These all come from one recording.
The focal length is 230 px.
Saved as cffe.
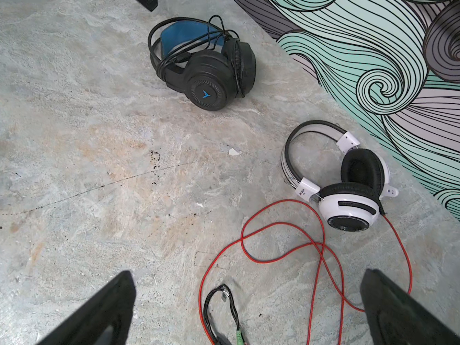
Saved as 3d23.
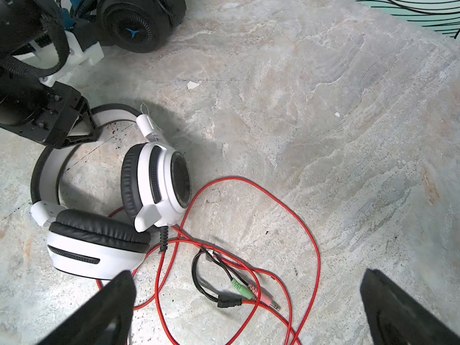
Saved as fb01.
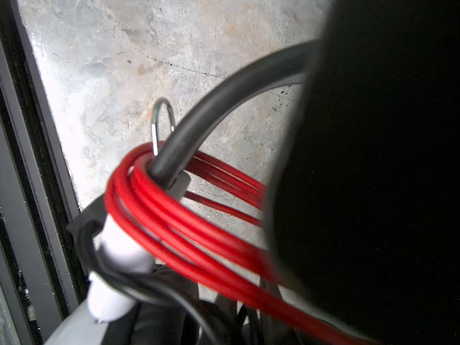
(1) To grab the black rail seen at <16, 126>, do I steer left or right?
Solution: left
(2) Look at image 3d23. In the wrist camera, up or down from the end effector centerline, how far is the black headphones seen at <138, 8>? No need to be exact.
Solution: up 11 centimetres
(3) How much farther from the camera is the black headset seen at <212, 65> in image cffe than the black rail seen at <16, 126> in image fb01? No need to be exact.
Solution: 15 centimetres
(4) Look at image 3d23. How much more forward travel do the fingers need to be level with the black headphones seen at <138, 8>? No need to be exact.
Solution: ~32 centimetres
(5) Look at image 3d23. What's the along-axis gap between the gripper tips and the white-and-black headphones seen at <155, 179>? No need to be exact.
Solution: ~15 centimetres
